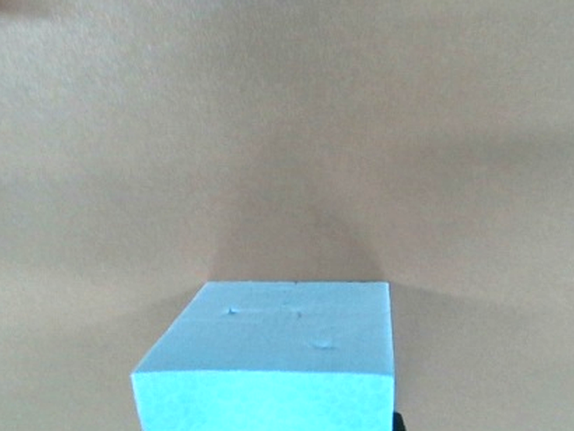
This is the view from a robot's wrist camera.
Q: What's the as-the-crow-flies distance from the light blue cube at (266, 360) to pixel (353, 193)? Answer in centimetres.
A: ~6.5 cm.
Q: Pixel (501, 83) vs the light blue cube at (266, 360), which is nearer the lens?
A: The light blue cube at (266, 360).
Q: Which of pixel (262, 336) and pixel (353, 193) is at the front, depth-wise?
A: Pixel (262, 336).
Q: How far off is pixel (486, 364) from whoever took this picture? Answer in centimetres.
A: ~17.4 cm.
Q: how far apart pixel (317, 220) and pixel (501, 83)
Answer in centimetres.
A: ~6.7 cm.
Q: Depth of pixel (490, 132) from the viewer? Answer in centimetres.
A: ~15.7 cm.
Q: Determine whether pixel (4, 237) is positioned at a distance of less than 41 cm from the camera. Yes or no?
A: Yes.
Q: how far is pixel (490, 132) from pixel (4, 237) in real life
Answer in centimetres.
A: ~15.8 cm.
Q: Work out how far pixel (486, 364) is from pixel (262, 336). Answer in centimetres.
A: ~8.5 cm.
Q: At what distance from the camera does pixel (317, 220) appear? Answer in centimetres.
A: ~17.0 cm.
